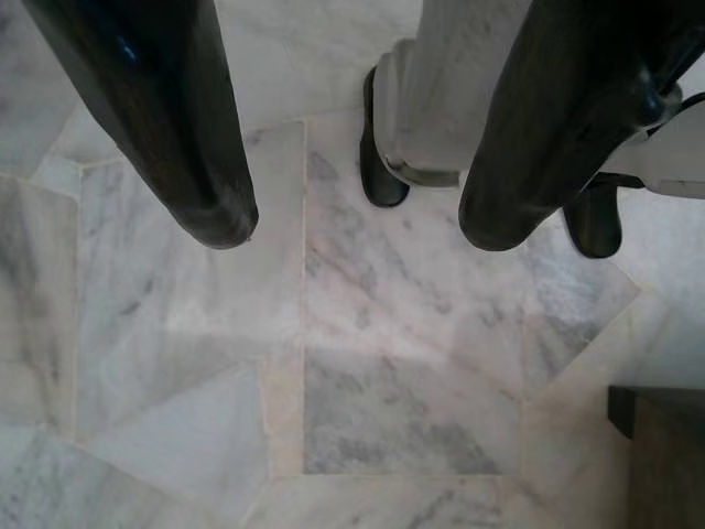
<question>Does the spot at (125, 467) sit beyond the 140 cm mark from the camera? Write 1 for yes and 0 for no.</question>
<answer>0</answer>
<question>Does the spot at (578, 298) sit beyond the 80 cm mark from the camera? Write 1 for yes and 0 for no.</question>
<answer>0</answer>
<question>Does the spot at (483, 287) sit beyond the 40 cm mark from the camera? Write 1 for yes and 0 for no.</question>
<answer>1</answer>
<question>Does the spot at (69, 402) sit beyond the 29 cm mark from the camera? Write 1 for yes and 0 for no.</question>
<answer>1</answer>
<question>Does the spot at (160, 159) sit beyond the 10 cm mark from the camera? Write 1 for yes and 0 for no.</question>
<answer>0</answer>
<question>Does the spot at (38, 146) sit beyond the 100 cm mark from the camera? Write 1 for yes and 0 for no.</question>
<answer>0</answer>
